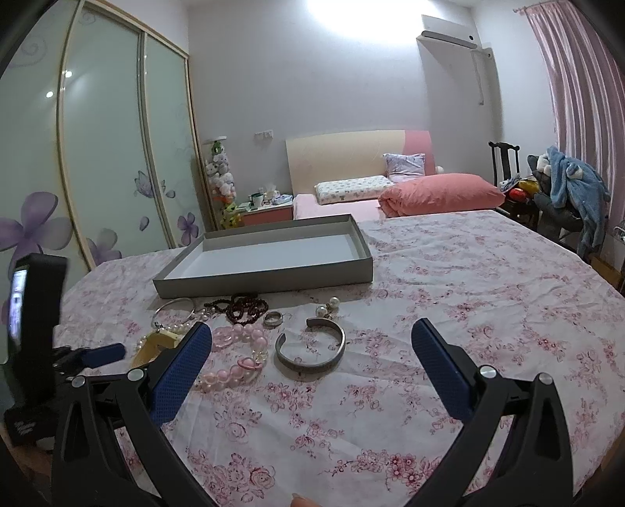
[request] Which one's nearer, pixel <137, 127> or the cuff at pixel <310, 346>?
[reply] The cuff at pixel <310, 346>.
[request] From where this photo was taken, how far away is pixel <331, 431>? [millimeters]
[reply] 135 mm.
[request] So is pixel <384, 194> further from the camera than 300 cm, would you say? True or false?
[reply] False.
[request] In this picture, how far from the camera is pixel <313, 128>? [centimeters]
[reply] 210.8 cm.
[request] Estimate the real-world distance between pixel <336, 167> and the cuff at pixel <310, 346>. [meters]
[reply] 2.189 m.
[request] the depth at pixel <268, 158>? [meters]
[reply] 2.206 m.
